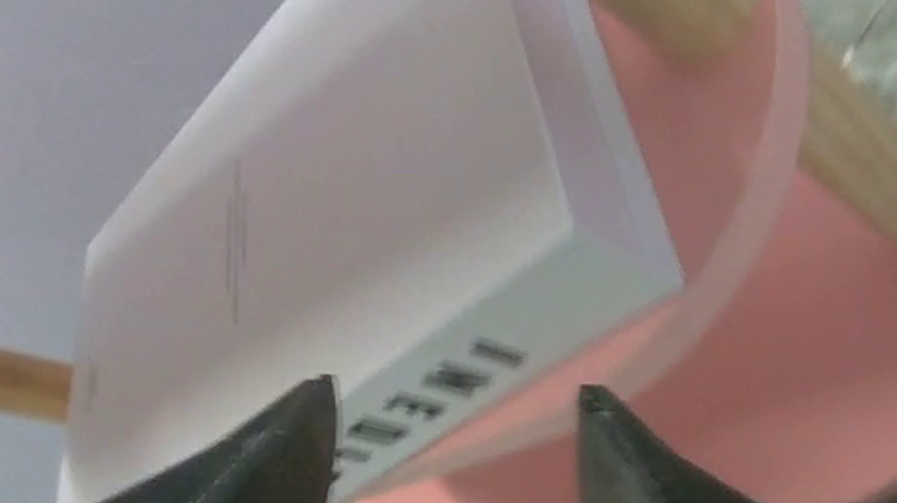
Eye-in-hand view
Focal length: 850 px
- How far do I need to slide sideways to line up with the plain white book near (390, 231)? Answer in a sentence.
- The arm's lateral step to align the jaws with the plain white book near (390, 231) is 18 mm to the left.
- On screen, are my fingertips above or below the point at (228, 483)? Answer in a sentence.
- The fingertips appear above the point at (228, 483) in the picture.
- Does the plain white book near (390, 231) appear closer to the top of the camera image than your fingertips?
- Yes.
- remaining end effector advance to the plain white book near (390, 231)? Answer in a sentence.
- Projected onto the approach axis, the distance from the fingertips to the plain white book near (390, 231) comes to 70 mm.
